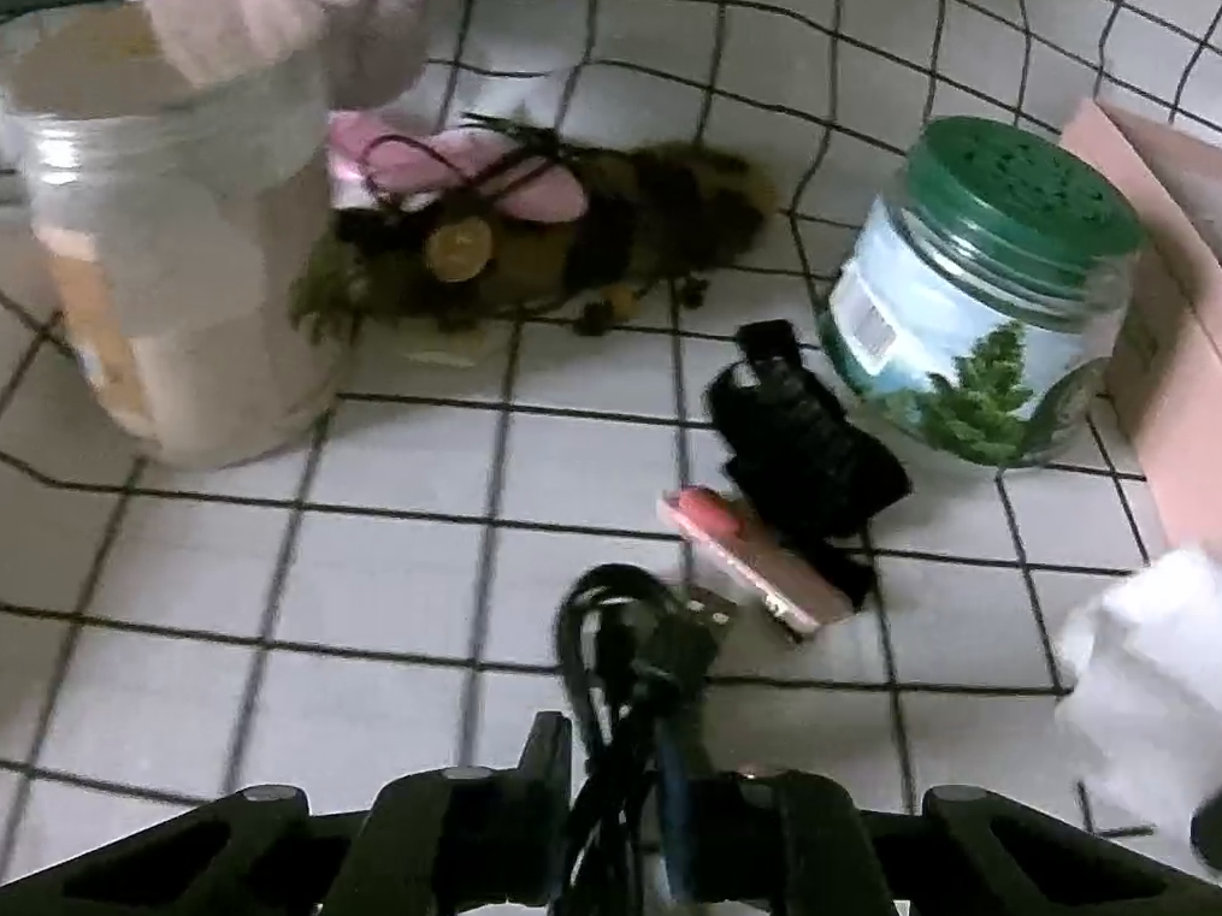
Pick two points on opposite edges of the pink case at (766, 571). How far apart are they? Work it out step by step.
Real size ≈ 4.9 cm
Opposite edges: (678, 489), (826, 627)
Size in the image = √((826 - 678)² + (627 - 489)²) = 202 px
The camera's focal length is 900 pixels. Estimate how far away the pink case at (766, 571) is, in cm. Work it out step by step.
Depth = focal length × real size / size in the image = 900 × 4.9 / 202 = 21.8 cm
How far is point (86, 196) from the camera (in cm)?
15.1
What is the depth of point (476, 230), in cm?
24.0
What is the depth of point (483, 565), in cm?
20.8
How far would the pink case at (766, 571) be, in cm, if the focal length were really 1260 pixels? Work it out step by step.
Depth = focal length × real size / size in the image = 1260 × 4.9 / 202 = 30.6 cm
